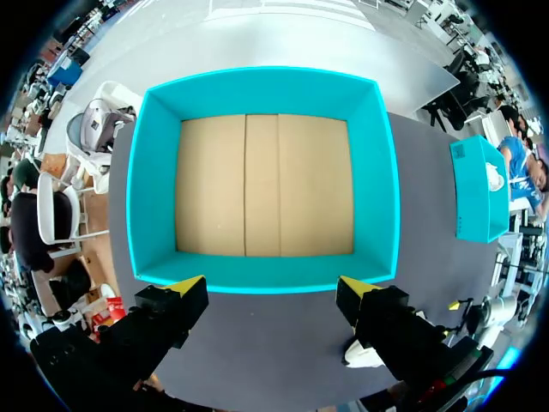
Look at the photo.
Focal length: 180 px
Operator: Give me the range from the camera to the point at [414, 146].
Robot: About 34.2 cm
Operator: Give me the range from the camera to the point at [356, 160].
Robot: About 31.2 cm
Operator: Give me the range from the camera to the point at [197, 186].
Robot: About 33.0 cm
Operator: Give me the range from the camera to the point at [353, 140].
Robot: About 31.3 cm
Operator: Give me the range from the camera to the point at [213, 220].
Robot: About 33.0 cm
